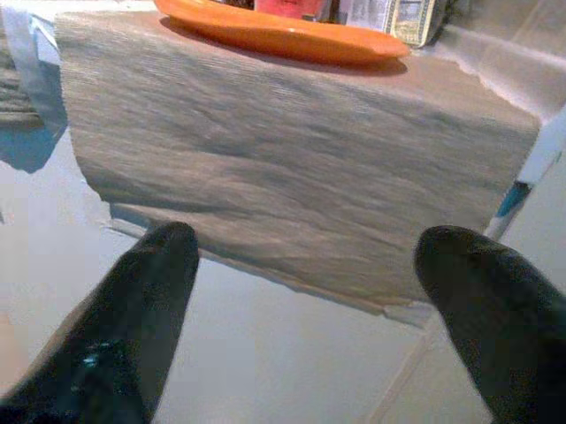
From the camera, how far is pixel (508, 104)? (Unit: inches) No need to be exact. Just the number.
9

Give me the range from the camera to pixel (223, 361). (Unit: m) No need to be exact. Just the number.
0.43

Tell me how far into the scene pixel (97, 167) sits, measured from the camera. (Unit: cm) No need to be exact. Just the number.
30

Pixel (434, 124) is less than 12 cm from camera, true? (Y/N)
N

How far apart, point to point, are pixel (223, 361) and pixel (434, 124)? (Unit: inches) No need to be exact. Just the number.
14

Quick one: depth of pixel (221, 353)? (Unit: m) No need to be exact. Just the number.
0.42

